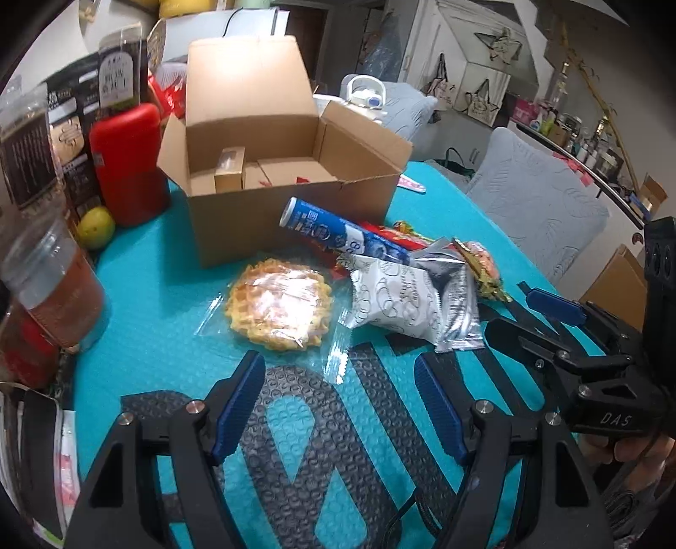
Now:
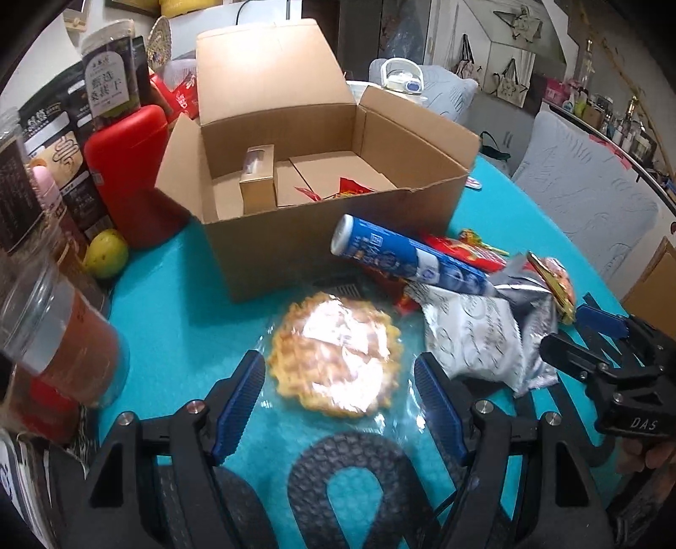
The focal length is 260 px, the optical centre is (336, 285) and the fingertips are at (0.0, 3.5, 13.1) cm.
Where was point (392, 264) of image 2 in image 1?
[325, 236]
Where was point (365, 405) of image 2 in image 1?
[297, 336]
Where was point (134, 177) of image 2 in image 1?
[128, 164]
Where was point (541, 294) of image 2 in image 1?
[455, 264]
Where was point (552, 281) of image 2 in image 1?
[472, 259]
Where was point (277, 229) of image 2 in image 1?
[242, 208]
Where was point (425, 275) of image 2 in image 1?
[352, 246]
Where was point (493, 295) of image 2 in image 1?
[414, 266]
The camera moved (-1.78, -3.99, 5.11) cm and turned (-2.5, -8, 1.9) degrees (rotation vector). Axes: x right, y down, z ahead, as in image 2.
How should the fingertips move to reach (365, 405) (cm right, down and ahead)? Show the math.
In image 1: (297, 336)
Lens distortion: too large to triangulate
Depth ≈ 14.2 cm
Right of the camera ≈ 1.7 cm
Down from the camera ≈ 7.1 cm
Offset = (right, down, depth) − fingertips = (1.7, 7.1, 14.2) − (0.0, 3.5, 13.1) = (1.7, 3.6, 1.1) cm
If I closed now, would that point be between the fingertips? no
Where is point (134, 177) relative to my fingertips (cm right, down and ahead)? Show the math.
In image 1: (128, 164)
Lens distortion: too large to triangulate
Depth ≈ 17.9 cm
Right of the camera ≈ -19.8 cm
Down from the camera ≈ -10.6 cm
Offset = (right, down, depth) − fingertips = (-19.8, -10.6, 17.9) − (0.0, 3.5, 13.1) = (-19.8, -14.1, 4.8) cm
If I closed now, would that point be between the fingertips? no
